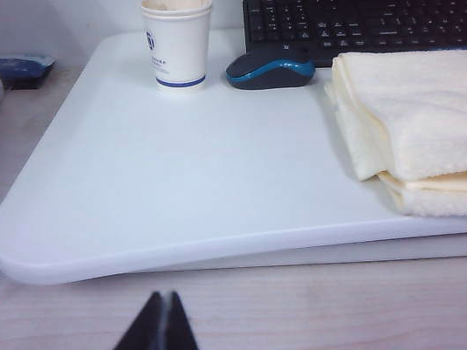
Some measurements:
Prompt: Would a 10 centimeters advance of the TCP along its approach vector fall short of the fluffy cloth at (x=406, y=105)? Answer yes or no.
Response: yes

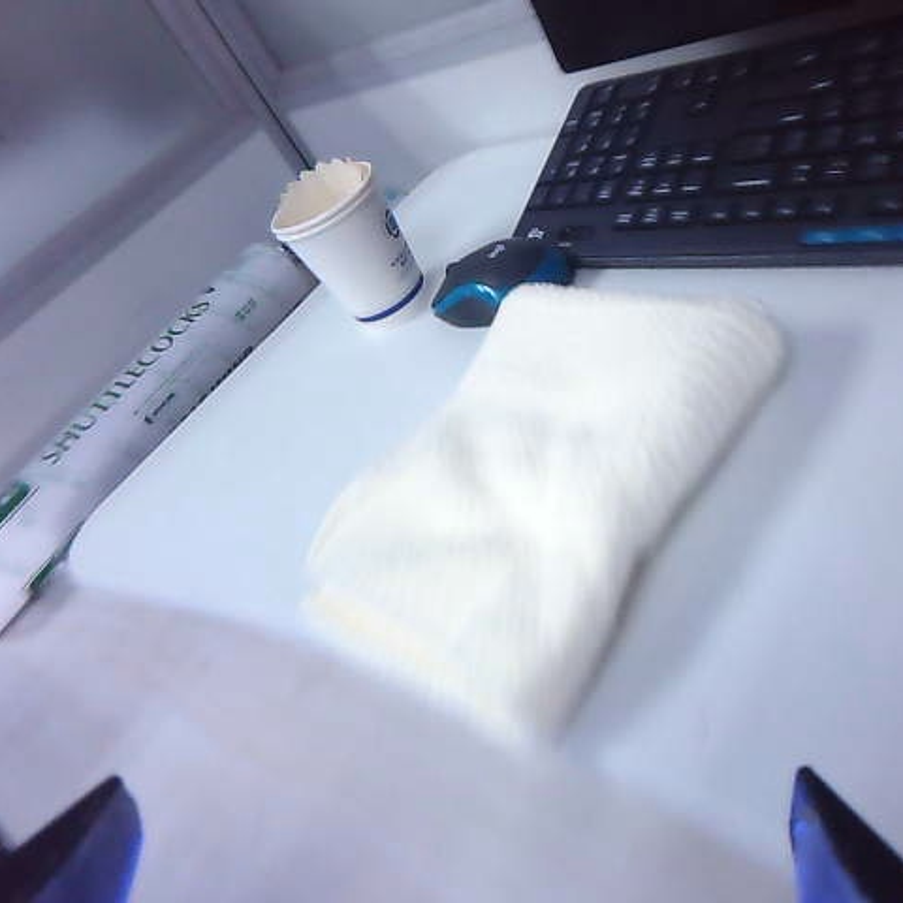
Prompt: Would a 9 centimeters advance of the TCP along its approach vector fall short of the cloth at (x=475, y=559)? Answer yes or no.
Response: yes

